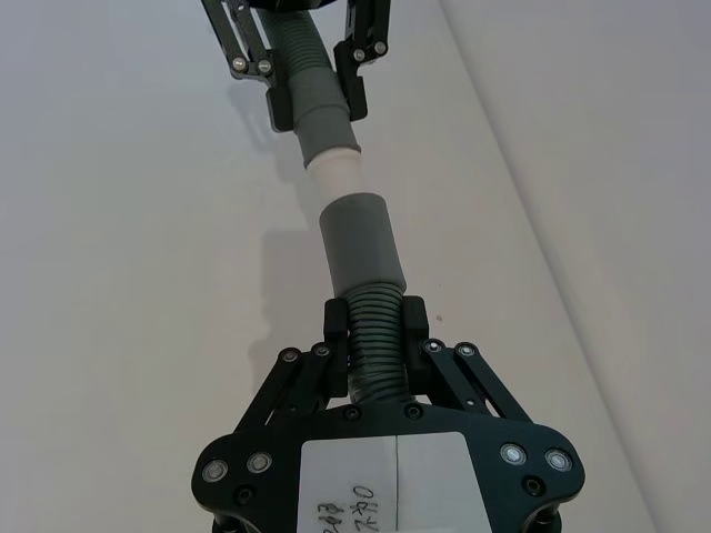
Find the distance between the ribbed hose @ x=376, y=332 and the camera.
a. 15.6 centimetres b. 22.9 centimetres c. 10.7 centimetres

a.

depth of the spot at pixel x=613, y=364
a. 70.3 centimetres b. 36.6 centimetres

b.

How much distance lies between the ribbed hose @ x=376, y=332 and the spot at pixel x=93, y=167, point to point?
a. 22.2 centimetres b. 11.9 centimetres

a.

